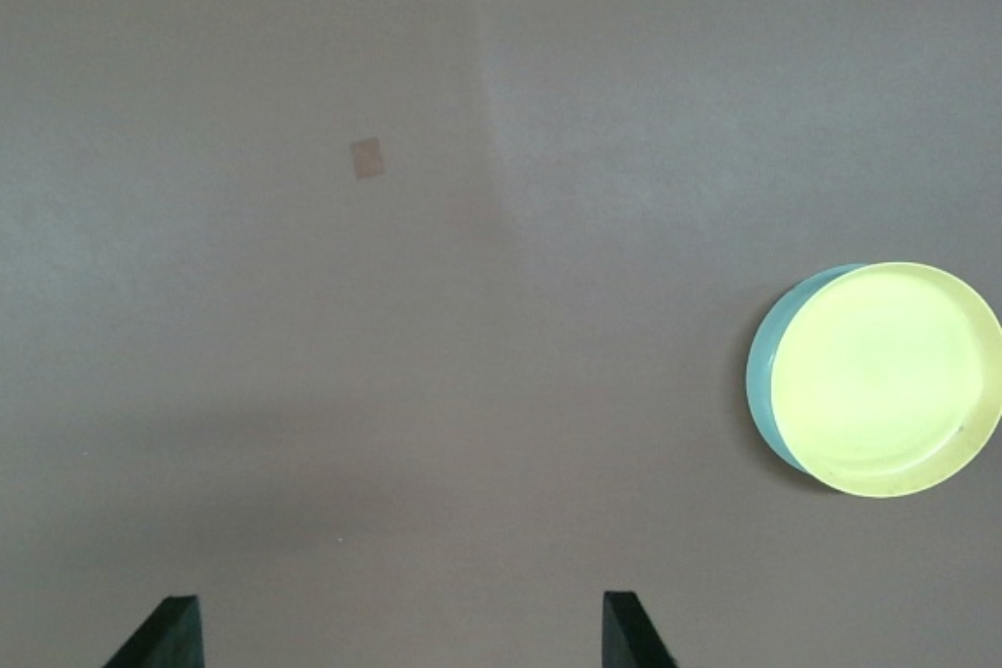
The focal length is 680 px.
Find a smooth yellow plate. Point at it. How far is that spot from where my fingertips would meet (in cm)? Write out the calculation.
Where the fingertips would meet: pixel (405, 606), depth ≈ 16.4 cm
Smooth yellow plate: pixel (887, 368), depth ≈ 54.4 cm
Forward = object depth - fingertip depth = 54.4 - 16.4 = 38.0 cm
Right of the fingertips ≈ 36.6 cm
Down from the fingertips ≈ -4.8 cm
Total distance = √(forward² + right² + down²) = √(38.0² + 36.6² + (-4.8)²) = 53.0 cm
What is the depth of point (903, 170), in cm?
53.7
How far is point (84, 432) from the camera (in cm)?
56.9
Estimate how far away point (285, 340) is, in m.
0.558
